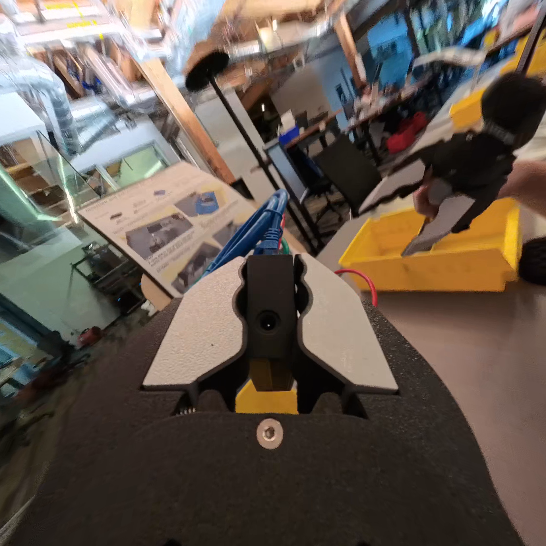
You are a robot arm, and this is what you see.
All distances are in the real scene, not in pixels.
need distance point x=90, y=143 to point x=387, y=33 roughly 624.9cm
Of point x=278, y=164 and point x=90, y=143, is the latter farther from the camera? (yes/no) yes
What's the range from the camera to point x=387, y=33? roughly 491.7cm
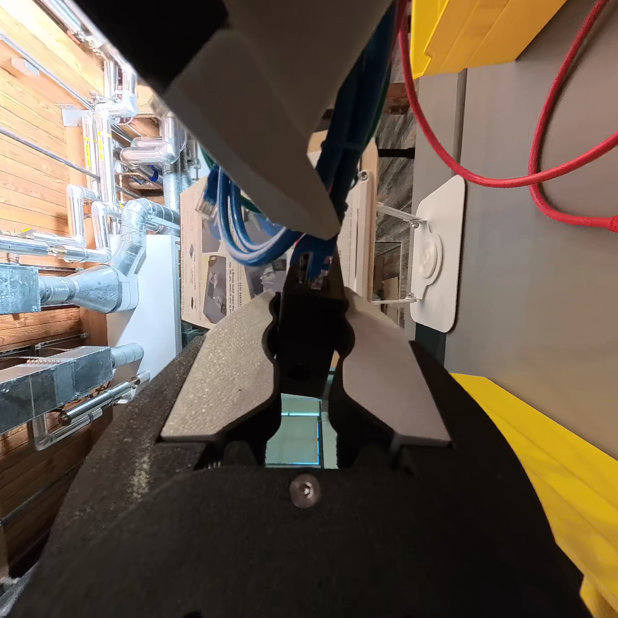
need distance point x=300, y=257 to point x=432, y=187 roughly 45.6cm
Of point x=432, y=187 and point x=574, y=209, is the latter farther from the camera? (yes/no) no
What's the range from the camera to point x=22, y=461? roughly 224.6cm
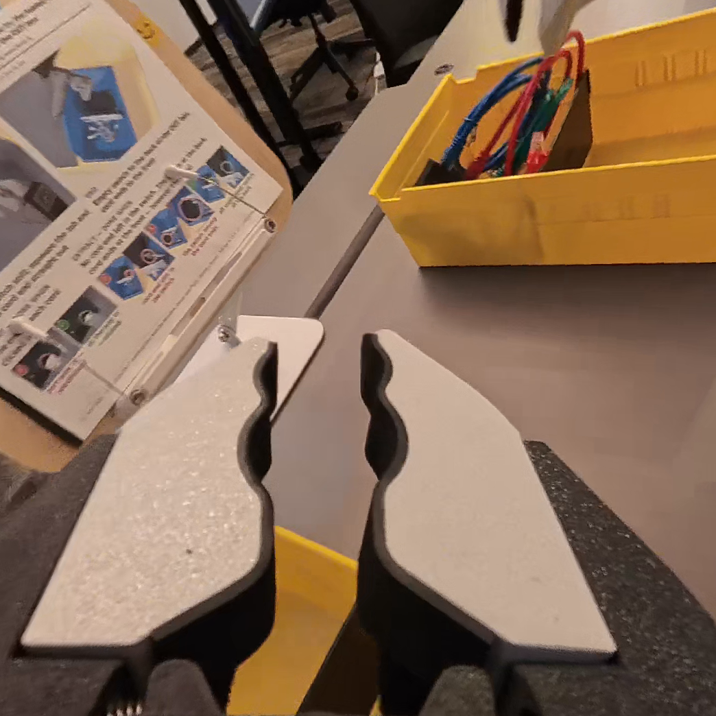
need distance point x=668, y=47 to point x=163, y=341 roughly 50.8cm
Of point x=163, y=341 and point x=668, y=47, is the latter farther from the camera? (yes/no) yes
What's the range from the camera to point x=337, y=595? roughly 32.6cm
